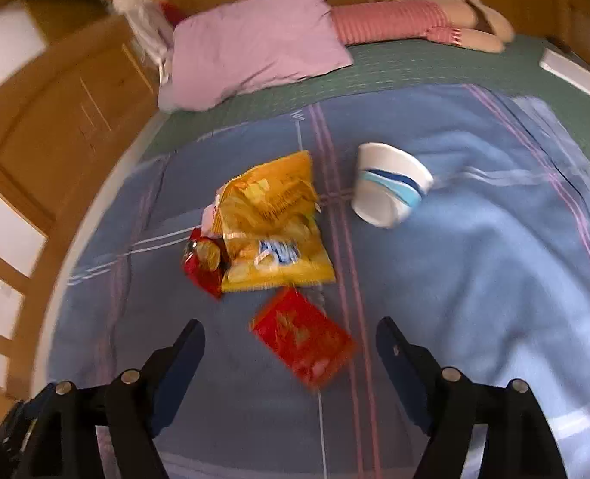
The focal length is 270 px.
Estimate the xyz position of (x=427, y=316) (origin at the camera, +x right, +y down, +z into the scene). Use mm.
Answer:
(122, 69, 214)

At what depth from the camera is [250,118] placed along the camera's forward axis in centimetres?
52.4

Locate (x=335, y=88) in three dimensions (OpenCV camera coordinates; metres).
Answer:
(0.088, -0.328, 0.504)

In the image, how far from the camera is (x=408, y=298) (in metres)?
0.230

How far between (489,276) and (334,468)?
230 millimetres

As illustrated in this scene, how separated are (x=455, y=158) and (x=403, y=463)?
35.4 cm

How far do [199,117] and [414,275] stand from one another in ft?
2.174

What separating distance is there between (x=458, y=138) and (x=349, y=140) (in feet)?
0.560

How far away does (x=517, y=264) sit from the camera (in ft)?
0.659

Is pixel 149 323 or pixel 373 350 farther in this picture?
pixel 149 323

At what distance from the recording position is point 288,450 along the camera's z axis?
18.0 centimetres

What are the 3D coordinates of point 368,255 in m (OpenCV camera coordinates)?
(0.076, 0.016, 0.268)

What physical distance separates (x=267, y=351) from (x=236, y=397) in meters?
0.058

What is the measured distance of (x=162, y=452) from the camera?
7.79 inches

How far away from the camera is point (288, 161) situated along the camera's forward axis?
24.8 centimetres

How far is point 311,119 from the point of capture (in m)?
0.447

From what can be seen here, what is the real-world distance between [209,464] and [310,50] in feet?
2.679

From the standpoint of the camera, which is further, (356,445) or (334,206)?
(334,206)

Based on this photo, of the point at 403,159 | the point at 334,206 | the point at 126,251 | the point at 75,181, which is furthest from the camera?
the point at 75,181

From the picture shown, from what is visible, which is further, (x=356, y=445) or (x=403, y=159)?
(x=403, y=159)

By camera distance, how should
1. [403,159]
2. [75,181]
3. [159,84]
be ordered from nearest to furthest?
[403,159] < [75,181] < [159,84]

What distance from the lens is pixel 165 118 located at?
766 mm

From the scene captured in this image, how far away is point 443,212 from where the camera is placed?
263mm
